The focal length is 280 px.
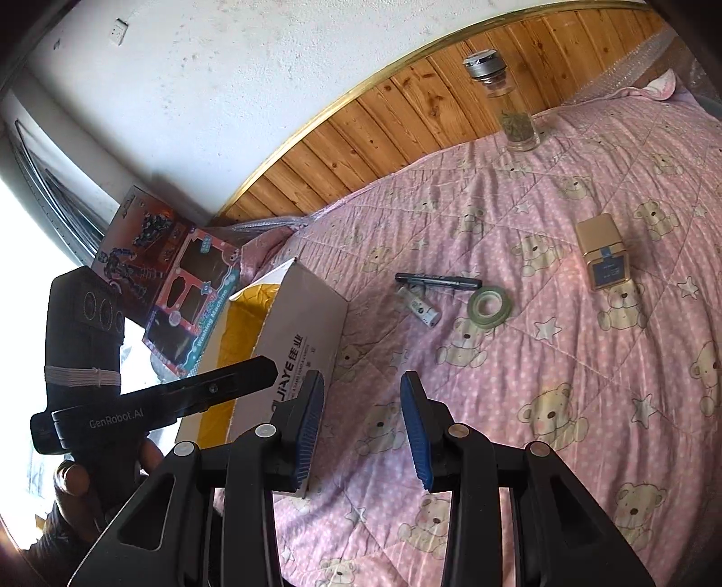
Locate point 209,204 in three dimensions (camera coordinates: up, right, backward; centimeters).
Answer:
(36.9, -55.1, -85.6)

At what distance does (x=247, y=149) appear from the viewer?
646mm

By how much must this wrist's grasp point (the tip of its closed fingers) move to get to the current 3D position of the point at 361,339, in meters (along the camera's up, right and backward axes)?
(-0.010, -0.001, -0.254)

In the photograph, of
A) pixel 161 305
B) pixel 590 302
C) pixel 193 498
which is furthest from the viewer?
pixel 161 305

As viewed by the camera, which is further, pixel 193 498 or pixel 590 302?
pixel 590 302

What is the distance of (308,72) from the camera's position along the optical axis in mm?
443

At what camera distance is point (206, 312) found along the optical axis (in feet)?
2.636

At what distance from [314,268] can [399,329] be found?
32.5 centimetres

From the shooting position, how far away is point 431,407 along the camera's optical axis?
0.296 feet

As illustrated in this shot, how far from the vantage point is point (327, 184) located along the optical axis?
27.90 inches

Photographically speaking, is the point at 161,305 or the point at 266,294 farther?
the point at 161,305

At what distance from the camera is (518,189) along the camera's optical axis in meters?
0.334

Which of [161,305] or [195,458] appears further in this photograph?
[161,305]

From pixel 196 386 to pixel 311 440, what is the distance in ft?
0.240

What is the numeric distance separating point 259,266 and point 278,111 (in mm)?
475

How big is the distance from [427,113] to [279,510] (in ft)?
2.499

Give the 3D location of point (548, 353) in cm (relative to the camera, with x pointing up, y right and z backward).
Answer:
(-4.3, 17.0, -20.7)

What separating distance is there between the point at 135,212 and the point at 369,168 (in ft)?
2.777

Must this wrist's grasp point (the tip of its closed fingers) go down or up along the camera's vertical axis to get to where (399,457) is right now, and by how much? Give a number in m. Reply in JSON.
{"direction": "down", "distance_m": 0.115}

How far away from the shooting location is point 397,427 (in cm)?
27.1

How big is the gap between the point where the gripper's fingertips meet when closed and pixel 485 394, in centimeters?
15.9

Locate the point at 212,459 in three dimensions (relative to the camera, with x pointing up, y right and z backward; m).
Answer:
(-0.046, -0.044, -0.065)

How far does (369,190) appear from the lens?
66.4 centimetres

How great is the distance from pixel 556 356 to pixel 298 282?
12.62 inches

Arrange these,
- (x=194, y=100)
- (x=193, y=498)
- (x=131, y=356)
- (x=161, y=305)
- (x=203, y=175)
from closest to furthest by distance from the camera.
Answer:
(x=193, y=498), (x=194, y=100), (x=203, y=175), (x=161, y=305), (x=131, y=356)

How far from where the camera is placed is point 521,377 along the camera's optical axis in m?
0.215

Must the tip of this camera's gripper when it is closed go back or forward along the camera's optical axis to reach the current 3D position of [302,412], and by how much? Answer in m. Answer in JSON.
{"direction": "back", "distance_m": 0.042}
